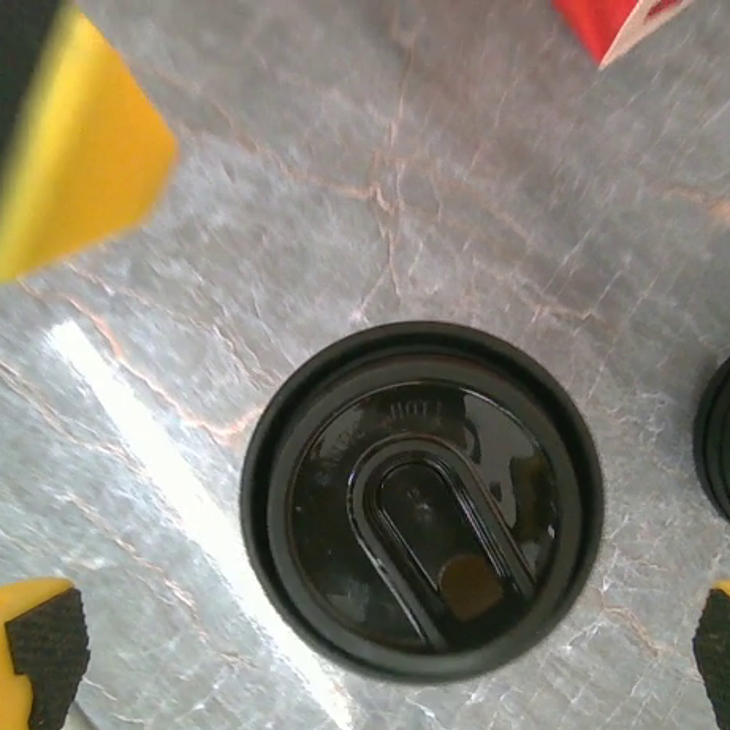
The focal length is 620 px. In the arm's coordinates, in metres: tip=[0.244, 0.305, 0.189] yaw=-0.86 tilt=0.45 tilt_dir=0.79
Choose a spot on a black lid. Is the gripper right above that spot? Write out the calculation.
Black lid: pixel (423, 475)
Spot straight below the gripper: (399, 525)
Gap right in the image ≈ 0.006 m
Gap up in the image ≈ 0.011 m
Image right, in the arm's axes = (cos(yaw), sin(yaw)) = (cos(-0.86), sin(-0.86)) = (0.652, -0.758)
Image up, in the arm's axes = (-sin(yaw), cos(yaw)) = (0.758, 0.652)
Move = gap right × image right + gap up × image up = 0.006 × (0.652, -0.758) + 0.011 × (0.758, 0.652) = (0.012, 0.003) m
Goal = tip + move = (0.244, 0.305) + (0.012, 0.003) = (0.256, 0.308) m
Length of the move = √(0.012² + 0.003²) = 0.012 m
Lined up (within 0.02 m)? 0.012 < 0.02, so yes
